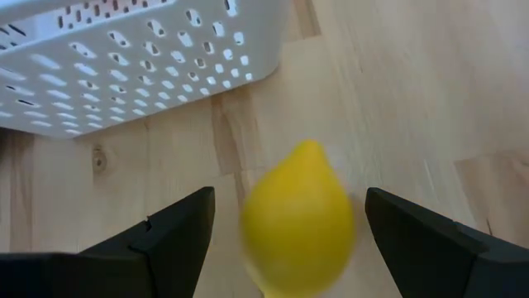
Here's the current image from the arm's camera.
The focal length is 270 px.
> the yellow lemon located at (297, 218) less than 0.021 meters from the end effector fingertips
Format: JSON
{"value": true}
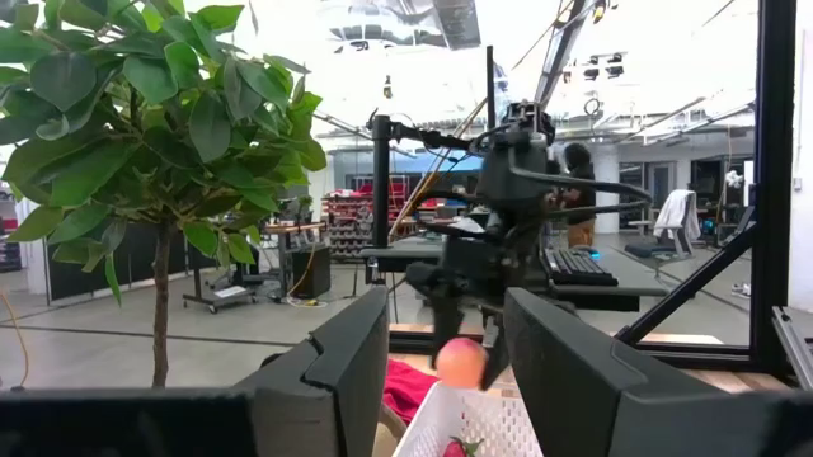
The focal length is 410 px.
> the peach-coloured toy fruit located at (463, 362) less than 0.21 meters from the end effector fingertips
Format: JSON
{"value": false}
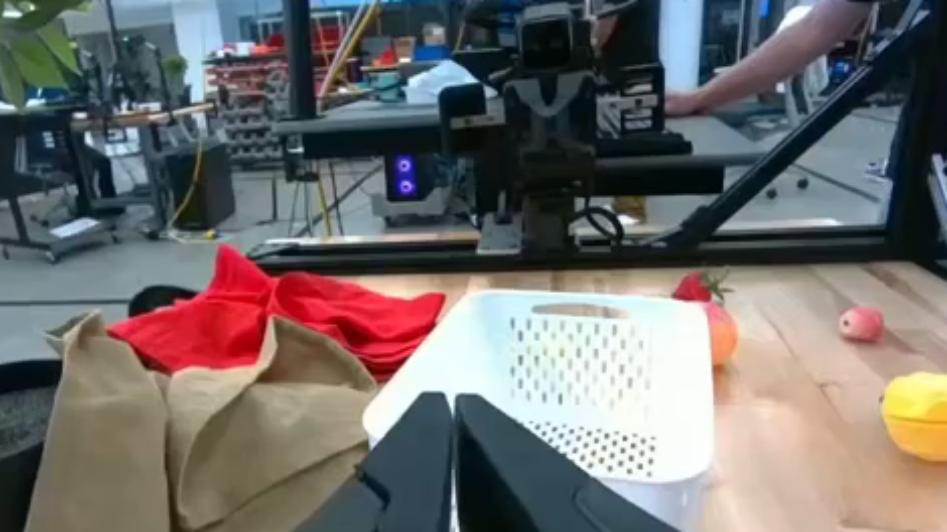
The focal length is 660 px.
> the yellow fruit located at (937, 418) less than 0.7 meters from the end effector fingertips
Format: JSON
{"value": true}
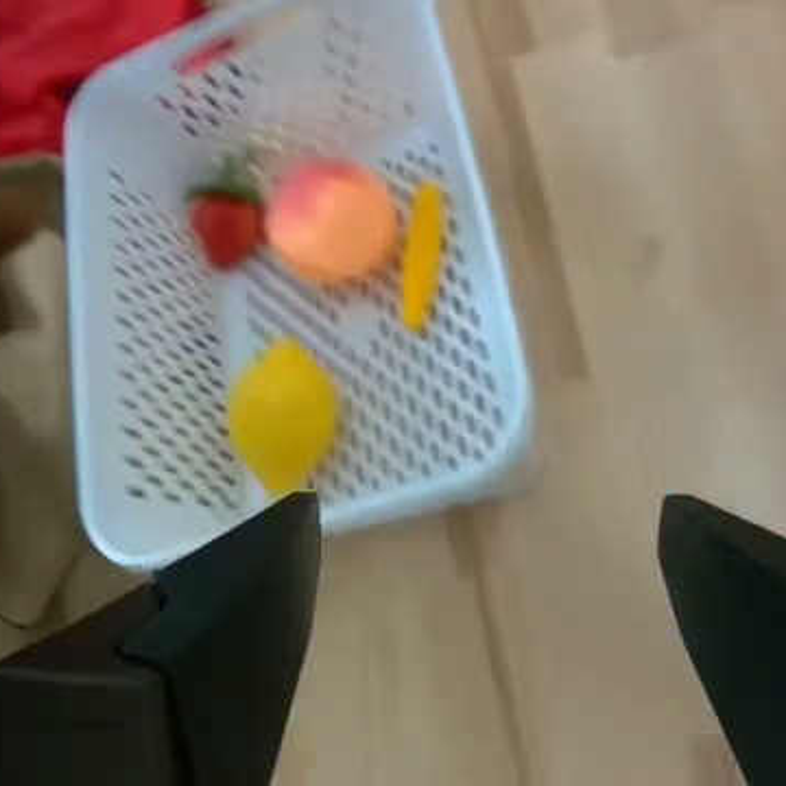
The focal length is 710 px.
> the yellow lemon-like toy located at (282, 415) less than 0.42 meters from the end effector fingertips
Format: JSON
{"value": true}
